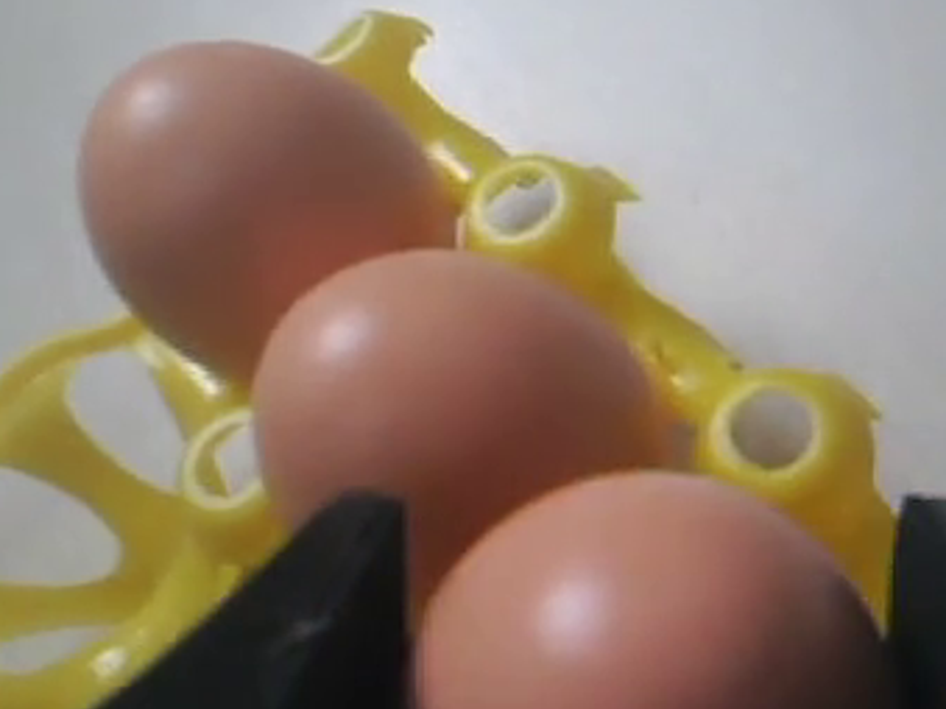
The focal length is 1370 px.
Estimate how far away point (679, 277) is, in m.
0.213
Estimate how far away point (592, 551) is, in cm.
10.2
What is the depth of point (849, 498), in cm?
14.9
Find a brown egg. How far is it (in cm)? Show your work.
Location: (241, 171)
Edge pixels: (107, 275), (375, 98)
Size in pixels = sqrt((375 - 107)^2 + (275 - 98)^2) = 321 px
Real size ≈ 3.9 cm
Depth = focal length * real size / size in pixels = 1370 * 3.9 / 321 = 16.6 cm
